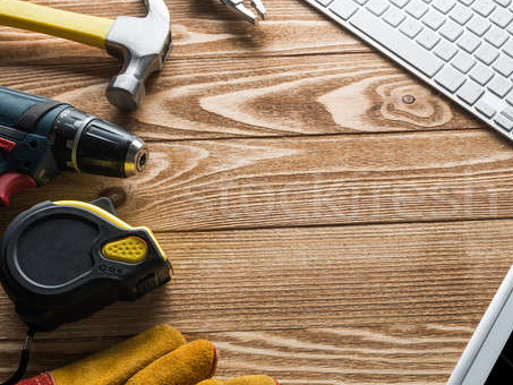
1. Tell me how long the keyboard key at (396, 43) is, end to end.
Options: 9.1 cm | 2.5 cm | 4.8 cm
9.1 cm
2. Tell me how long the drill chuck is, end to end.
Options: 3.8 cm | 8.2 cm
8.2 cm
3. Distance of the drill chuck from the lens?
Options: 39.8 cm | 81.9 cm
81.9 cm
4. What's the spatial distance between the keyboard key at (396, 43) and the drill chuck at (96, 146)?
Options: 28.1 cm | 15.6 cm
28.1 cm
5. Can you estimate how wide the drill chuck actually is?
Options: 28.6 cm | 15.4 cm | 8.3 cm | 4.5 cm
4.5 cm
